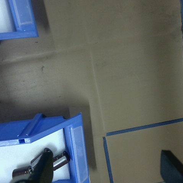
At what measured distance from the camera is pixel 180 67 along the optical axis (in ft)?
1.47

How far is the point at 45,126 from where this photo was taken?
396 millimetres

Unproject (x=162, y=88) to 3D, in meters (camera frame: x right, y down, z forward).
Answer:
(0.187, -0.008, 0.458)

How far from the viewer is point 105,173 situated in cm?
51.3

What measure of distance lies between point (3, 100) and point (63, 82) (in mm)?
157

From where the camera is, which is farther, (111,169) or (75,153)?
(111,169)

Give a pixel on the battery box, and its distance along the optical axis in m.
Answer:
(34, 152), 0.460 m

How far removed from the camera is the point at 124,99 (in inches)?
18.16

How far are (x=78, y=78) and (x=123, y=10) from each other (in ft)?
0.63

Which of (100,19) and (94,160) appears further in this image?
(94,160)

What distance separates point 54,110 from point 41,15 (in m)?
0.23

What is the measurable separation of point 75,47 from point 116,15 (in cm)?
12.2

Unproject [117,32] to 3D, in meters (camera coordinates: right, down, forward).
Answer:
(0.062, -0.140, 0.420)

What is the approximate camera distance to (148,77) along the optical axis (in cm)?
45.0

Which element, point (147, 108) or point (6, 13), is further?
point (147, 108)

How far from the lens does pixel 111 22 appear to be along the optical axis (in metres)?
0.41

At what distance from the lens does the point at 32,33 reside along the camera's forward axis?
361 millimetres

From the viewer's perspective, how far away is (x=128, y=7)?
16.05 inches
